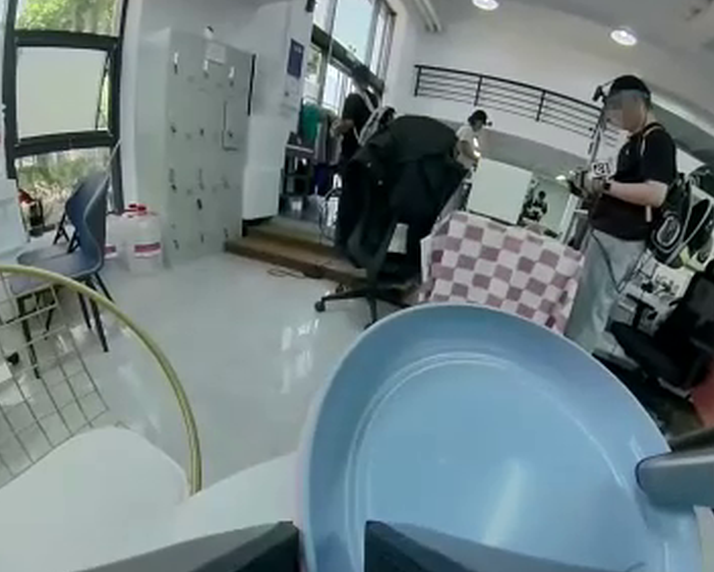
Determine the distance from the plate seen at (507, 456) to the surface at (418, 241). (in m) A rough figure will do. Around 1.6 m
farther from camera: the surface at (214, 192) or the plate seen at (507, 456)? The surface at (214, 192)
The surface at (342, 279) nearer to the lens than the surface at (418, 241)? Write 1 for yes and 0 for no. 0
